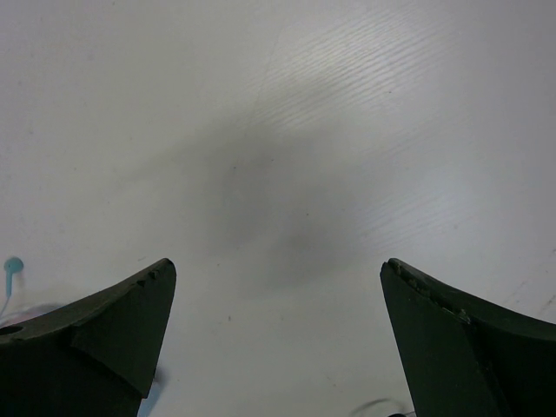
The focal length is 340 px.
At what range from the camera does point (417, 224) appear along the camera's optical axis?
0.291 meters

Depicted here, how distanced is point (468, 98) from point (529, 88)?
0.141ft

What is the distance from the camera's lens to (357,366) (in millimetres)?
343

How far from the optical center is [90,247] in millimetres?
333

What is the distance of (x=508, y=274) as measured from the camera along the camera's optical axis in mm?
295

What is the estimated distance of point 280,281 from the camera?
32.3 cm

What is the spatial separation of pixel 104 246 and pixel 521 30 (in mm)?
389

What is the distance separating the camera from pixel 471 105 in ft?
0.845

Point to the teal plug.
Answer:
(11, 264)

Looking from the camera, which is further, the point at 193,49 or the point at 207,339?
the point at 207,339

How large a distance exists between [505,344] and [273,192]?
0.238m

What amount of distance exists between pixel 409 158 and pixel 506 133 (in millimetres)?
74

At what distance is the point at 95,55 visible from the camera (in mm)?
275

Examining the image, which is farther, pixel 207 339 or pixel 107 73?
pixel 207 339

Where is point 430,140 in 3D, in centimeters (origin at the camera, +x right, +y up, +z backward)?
(12.1, 5.6, -26.9)

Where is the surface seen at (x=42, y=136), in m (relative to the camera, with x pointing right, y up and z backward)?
(-0.208, 0.066, -0.302)

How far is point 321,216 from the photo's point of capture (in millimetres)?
298

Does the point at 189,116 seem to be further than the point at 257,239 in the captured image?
No
